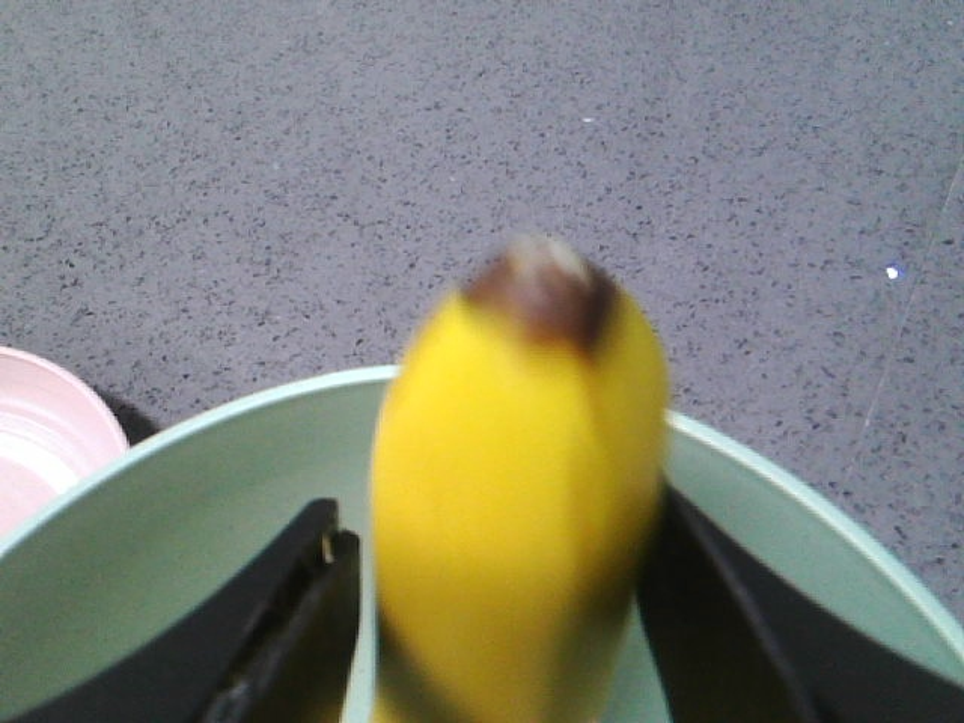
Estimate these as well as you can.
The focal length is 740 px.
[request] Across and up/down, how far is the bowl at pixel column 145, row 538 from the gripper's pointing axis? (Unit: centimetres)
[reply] left by 7.3 centimetres / down by 2.3 centimetres
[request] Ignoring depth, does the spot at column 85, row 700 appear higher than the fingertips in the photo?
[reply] no
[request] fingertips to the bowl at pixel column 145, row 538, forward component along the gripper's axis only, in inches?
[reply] 1.4 inches
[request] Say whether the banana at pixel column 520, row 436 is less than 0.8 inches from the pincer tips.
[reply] no
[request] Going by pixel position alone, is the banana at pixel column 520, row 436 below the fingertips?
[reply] no
